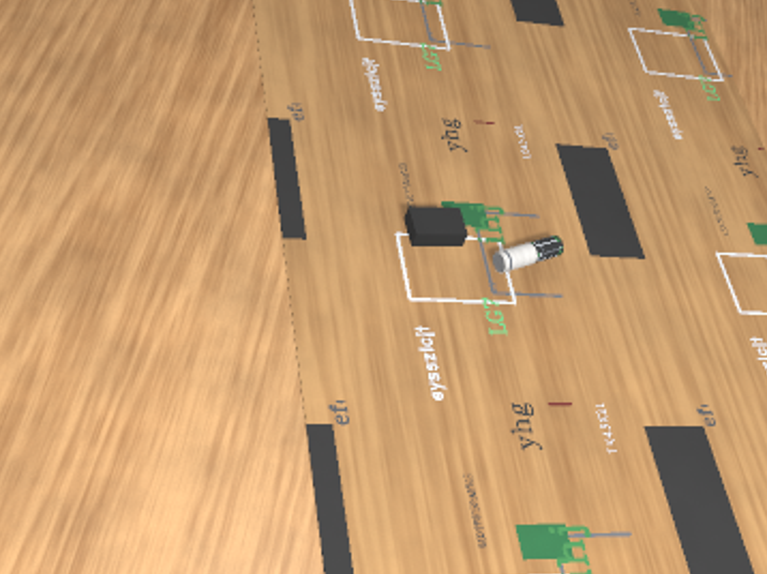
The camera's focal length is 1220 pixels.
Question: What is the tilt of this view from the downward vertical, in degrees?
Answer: 41

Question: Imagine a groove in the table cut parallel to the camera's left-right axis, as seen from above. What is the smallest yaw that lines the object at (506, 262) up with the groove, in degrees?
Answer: 30

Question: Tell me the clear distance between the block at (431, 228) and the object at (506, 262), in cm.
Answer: 2.1

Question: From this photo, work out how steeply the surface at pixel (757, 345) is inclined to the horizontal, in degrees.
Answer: 0

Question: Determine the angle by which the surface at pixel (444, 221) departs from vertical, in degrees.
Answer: 90

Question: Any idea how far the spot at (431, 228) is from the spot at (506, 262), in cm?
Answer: 5.3

